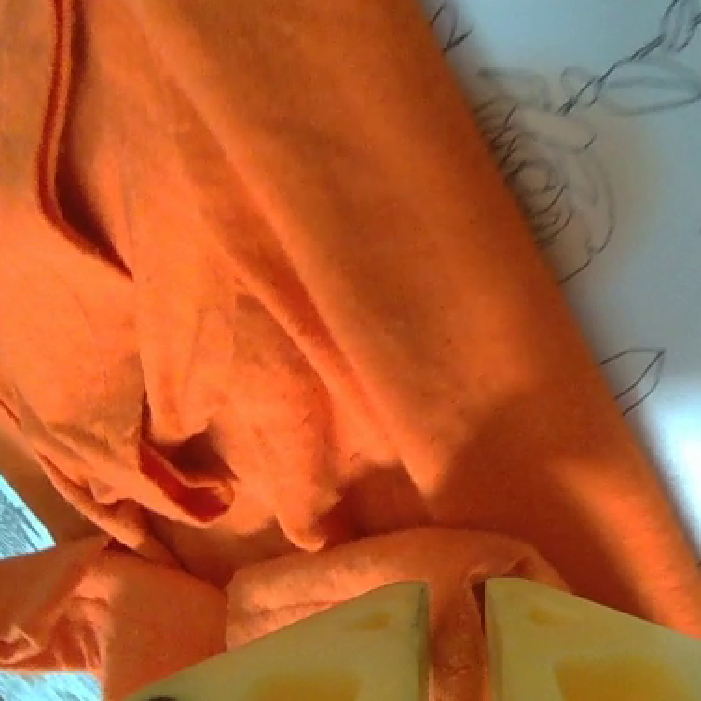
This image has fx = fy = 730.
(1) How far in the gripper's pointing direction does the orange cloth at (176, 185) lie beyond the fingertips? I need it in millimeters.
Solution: 46 millimeters
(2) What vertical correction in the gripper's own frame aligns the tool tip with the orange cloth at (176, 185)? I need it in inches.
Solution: up 1.7 inches
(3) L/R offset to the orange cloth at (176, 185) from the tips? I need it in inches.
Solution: left 1.8 inches
